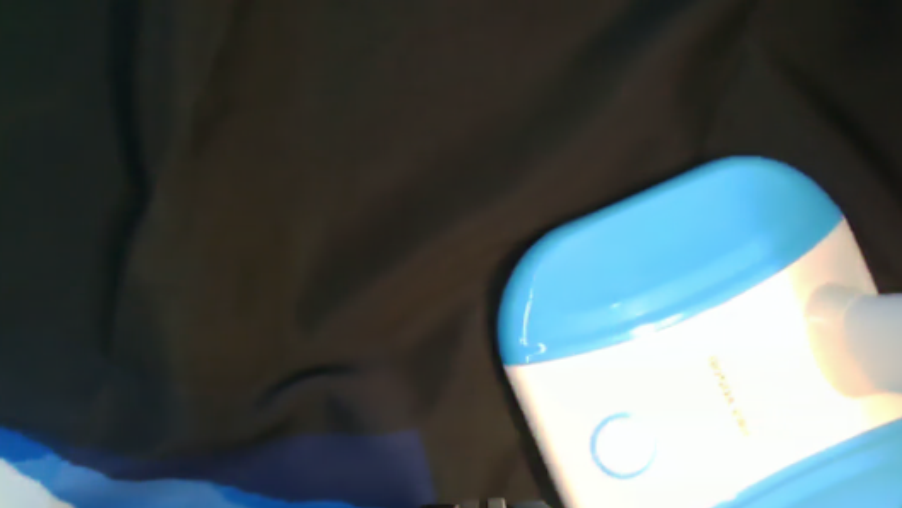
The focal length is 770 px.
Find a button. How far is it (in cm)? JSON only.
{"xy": [623, 437], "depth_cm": 29.5}
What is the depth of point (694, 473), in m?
0.297
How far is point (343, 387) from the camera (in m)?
0.307
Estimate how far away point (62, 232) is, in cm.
29.0
